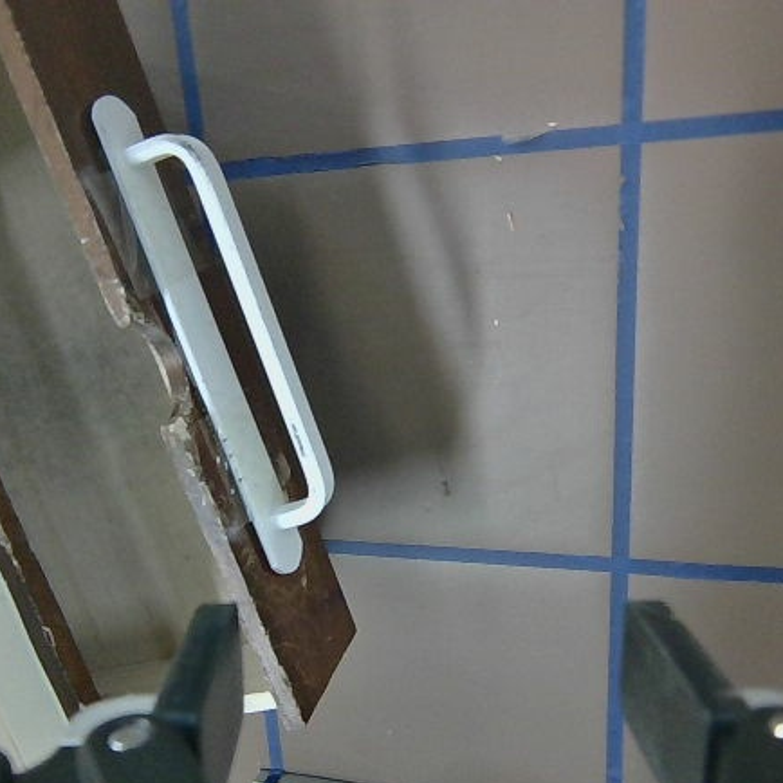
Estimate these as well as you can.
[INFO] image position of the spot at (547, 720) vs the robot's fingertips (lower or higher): lower
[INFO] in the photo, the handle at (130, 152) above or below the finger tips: above
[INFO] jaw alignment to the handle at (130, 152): 10.7 cm to the left, then 10.8 cm up
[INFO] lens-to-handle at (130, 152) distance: 31.9 cm
